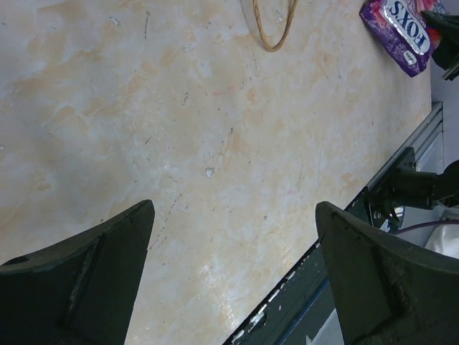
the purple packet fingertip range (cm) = 39.5
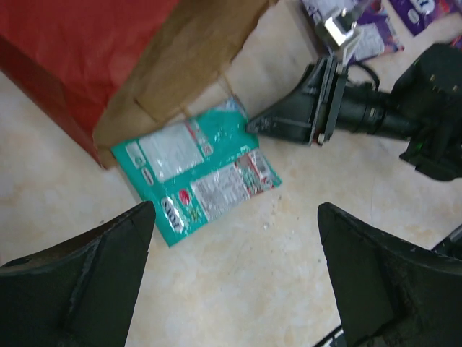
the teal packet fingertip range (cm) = 19.6
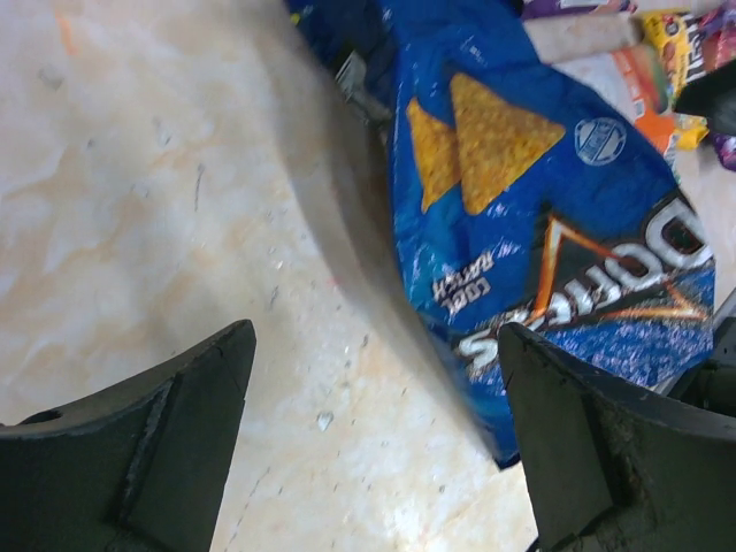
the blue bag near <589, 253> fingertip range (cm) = 12.5
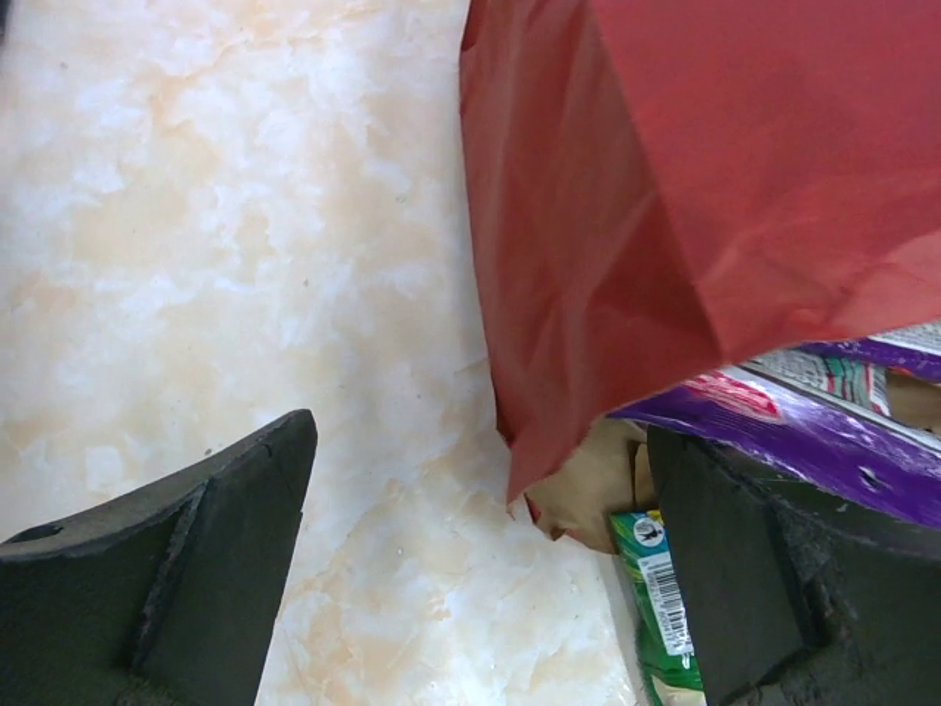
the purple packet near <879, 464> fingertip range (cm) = 9.5
